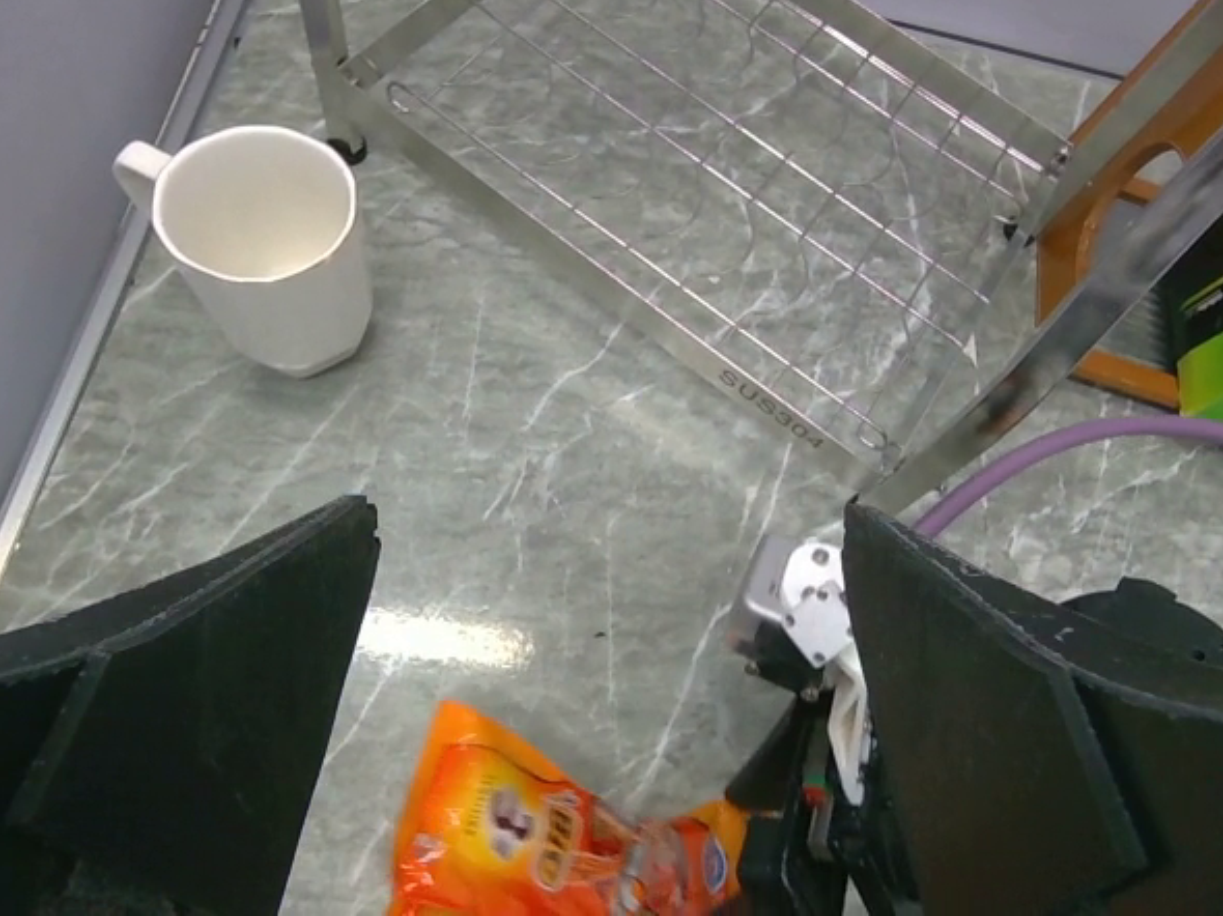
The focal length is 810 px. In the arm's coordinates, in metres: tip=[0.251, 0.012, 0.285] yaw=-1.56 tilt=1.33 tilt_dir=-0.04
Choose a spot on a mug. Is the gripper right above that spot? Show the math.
Mug: at (266, 243)
Going straight down, the gripper lands at: (517, 700)
Offset right in the picture ~ -0.142 m
Offset up in the picture ~ 0.197 m
Picture right, in the arm's axes = (cos(yaw), sin(yaw)) = (cos(-1.56), sin(-1.56)) = (0.011, -1.000)
Picture up, in the arm's axes = (-sin(yaw), cos(yaw)) = (1.000, 0.011)
Move = offset right * picture right + offset up * picture up = -0.142 * (0.011, -1.000) + 0.197 * (1.000, 0.011) = (0.195, 0.144) m
Goal = tip + move = (0.251, 0.012) + (0.195, 0.144) = (0.446, 0.156) m
Distance to move = sqrt(0.195**2 + 0.144**2) = 0.242 m
Lined up (within 0.02 m)? 0.242 >= 0.02, so no
